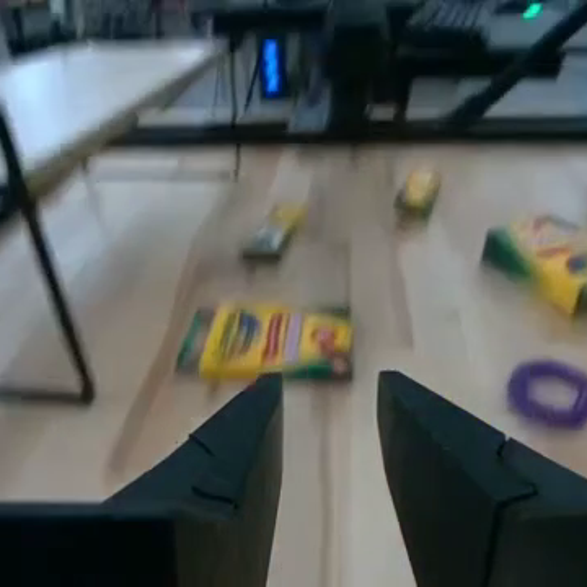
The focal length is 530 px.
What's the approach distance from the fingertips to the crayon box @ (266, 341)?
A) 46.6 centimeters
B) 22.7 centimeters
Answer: B)
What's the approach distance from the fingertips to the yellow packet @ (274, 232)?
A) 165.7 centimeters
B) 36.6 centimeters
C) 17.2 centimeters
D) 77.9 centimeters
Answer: B)
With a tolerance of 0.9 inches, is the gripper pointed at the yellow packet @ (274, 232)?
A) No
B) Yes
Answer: A)
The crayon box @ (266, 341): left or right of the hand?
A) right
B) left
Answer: B)
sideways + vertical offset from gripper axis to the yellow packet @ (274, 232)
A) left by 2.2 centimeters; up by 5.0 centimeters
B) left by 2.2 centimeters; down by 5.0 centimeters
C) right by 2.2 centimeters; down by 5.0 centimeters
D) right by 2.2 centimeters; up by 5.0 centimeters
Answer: B)
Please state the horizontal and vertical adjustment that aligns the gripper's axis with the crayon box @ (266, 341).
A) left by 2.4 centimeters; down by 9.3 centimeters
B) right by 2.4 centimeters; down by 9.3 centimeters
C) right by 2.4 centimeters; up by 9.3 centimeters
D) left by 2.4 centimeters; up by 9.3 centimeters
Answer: A)
